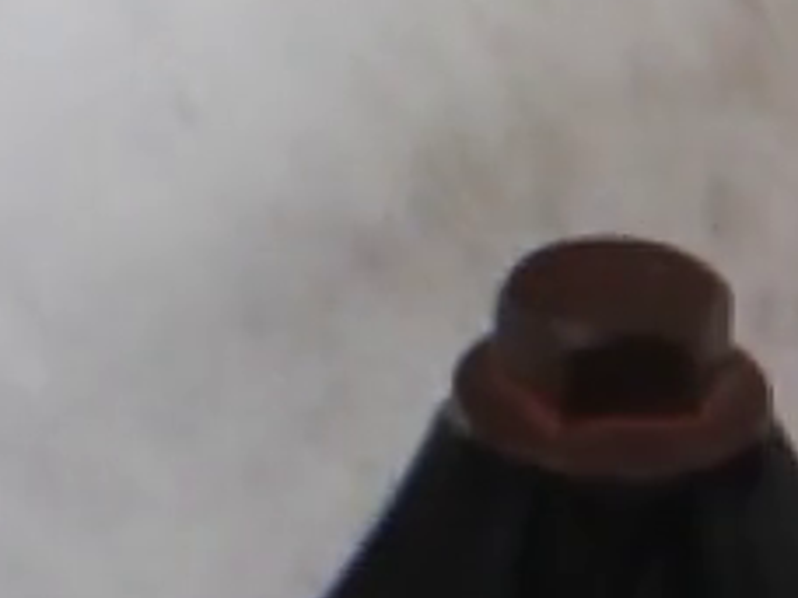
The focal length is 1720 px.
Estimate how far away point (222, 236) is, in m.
0.35
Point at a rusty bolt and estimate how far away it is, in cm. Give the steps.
Pixel: (610, 372)
Opposite edges: (467, 360), (747, 360)
Span in pixels = 747 - 467 = 280 px
Physical span: about 1.7 cm
Distance from the camera = focal length * physical span / span in pixels = 1720 * 1.7 / 280 = 10.4 cm
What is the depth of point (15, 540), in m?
0.33
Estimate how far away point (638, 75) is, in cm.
37.9
